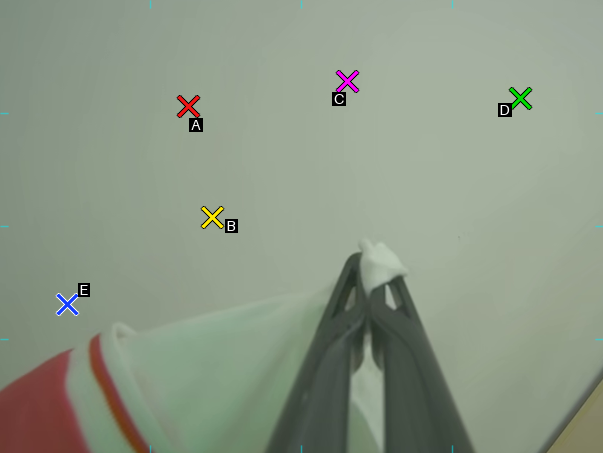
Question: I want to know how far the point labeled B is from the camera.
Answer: 46 centimeters.

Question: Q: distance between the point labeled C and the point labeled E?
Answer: 42 centimeters.

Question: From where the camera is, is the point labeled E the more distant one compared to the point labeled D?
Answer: No.

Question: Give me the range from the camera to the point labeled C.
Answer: 45 centimeters.

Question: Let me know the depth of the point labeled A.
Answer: 42 centimeters.

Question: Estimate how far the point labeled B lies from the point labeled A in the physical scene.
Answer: 12 centimeters.

